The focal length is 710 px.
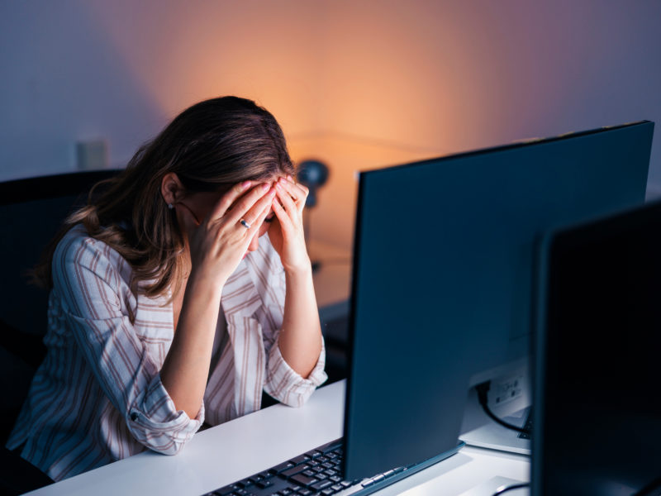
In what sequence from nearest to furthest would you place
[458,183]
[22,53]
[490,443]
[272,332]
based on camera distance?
[458,183] → [490,443] → [272,332] → [22,53]

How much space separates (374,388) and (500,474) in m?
0.37

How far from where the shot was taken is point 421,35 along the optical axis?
7.75ft

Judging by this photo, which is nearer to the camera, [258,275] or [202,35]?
[258,275]

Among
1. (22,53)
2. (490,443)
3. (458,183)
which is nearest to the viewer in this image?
(458,183)

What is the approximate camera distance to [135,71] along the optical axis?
2145 mm

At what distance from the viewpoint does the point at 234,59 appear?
2.38m

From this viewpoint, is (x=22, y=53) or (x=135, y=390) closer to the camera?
(x=135, y=390)

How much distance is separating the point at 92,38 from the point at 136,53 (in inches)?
5.8

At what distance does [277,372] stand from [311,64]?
173 cm

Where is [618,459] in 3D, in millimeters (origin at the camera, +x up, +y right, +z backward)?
(-211, 287, -706)

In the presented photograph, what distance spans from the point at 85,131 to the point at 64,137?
0.21ft

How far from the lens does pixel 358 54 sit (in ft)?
8.43

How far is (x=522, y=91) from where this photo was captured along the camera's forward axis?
7.06 feet

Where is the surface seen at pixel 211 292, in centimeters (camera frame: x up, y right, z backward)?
(-7, -18, -105)

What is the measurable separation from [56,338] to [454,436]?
76 centimetres

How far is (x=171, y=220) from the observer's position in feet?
3.95

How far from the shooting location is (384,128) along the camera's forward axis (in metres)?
2.55

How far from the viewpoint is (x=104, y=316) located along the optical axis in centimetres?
108

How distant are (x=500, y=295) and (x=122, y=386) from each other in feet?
1.91

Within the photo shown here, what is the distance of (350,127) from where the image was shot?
2.67m

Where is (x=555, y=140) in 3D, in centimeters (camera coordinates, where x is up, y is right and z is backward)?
(11, 24, -76)

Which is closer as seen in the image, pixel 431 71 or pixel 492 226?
pixel 492 226
